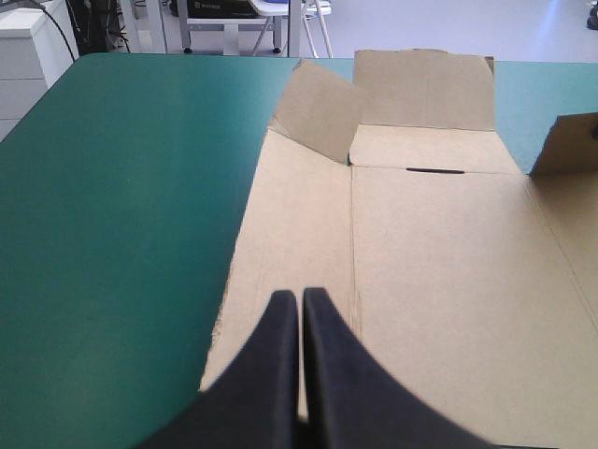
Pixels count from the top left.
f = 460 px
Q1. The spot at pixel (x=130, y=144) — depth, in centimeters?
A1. 53.0 cm

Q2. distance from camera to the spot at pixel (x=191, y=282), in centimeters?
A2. 37.1 cm

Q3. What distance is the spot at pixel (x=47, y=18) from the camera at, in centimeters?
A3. 154.4 cm

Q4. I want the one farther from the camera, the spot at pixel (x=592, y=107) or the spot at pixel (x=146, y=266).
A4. The spot at pixel (x=592, y=107)

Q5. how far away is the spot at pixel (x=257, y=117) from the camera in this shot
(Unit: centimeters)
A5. 59.2 cm

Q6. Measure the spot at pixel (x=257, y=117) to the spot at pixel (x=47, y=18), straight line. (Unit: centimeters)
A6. 132.2 cm

